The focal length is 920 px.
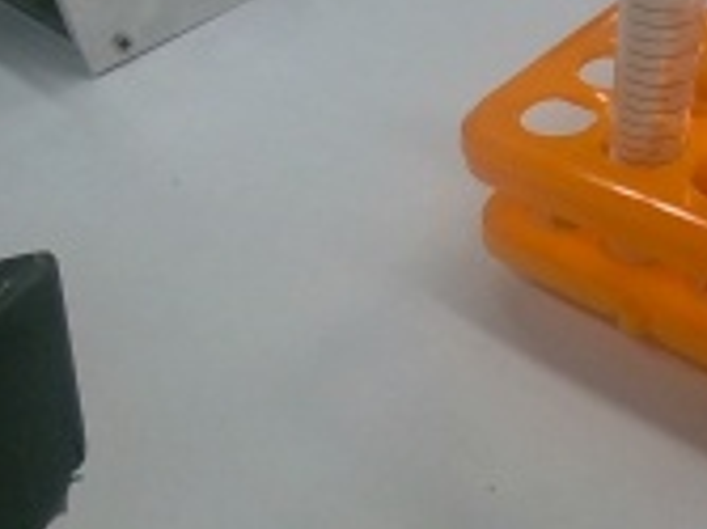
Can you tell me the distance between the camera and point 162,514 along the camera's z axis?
0.667ft

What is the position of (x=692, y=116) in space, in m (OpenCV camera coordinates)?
(0.074, -0.032, 0.197)

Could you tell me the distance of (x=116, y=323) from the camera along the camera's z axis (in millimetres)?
255

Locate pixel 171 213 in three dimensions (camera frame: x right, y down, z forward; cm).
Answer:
(-5.5, -1.5, 28.9)

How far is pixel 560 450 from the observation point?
0.196 metres

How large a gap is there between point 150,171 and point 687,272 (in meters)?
0.188

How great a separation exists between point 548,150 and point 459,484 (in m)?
0.075

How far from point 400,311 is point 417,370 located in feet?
0.072

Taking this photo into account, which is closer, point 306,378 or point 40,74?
point 306,378

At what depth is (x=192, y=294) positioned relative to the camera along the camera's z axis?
25.8 cm

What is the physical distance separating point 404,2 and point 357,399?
0.677 ft

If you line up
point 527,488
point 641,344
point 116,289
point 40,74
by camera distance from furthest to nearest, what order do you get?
point 40,74
point 116,289
point 641,344
point 527,488

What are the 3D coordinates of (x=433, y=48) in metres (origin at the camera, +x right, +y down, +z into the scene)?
(0.030, -0.079, 0.338)

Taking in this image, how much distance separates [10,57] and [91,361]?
0.195 meters

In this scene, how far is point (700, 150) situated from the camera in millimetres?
187

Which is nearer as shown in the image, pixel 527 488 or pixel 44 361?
pixel 44 361

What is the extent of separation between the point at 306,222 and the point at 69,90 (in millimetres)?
137

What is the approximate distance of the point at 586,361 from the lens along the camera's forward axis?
214 mm

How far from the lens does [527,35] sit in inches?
13.16

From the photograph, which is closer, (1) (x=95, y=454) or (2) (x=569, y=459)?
(2) (x=569, y=459)

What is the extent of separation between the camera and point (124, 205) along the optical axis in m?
0.296

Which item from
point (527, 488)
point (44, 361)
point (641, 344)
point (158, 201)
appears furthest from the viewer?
point (158, 201)

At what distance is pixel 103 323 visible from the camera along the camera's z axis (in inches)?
10.08
